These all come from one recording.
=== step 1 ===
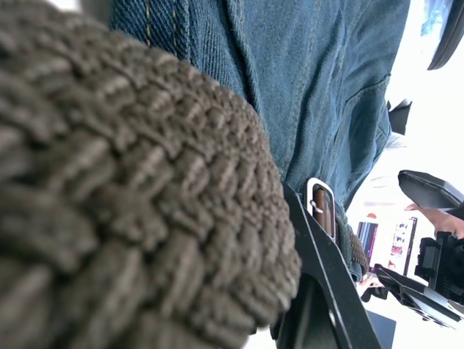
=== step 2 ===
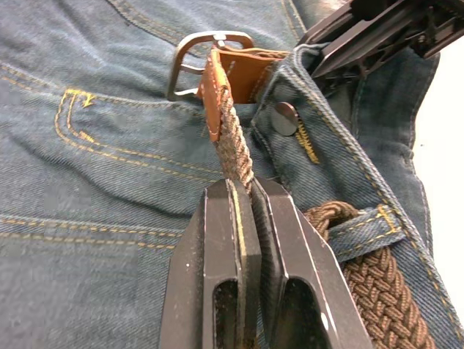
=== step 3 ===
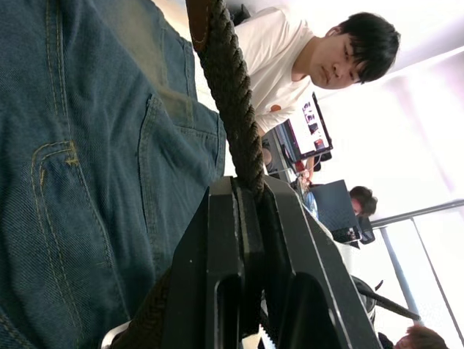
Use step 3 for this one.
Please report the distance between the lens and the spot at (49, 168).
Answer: I'd estimate 0.180 m.
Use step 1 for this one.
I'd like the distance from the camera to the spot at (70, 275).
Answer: The depth is 0.038 m.
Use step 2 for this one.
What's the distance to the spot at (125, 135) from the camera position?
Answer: Its depth is about 0.144 m.
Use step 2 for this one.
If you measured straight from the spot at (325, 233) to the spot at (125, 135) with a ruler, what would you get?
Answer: Around 0.104 m.
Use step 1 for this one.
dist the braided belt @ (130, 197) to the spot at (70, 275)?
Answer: They're about 0.014 m apart.
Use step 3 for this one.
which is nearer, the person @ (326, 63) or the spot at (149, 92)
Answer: the spot at (149, 92)
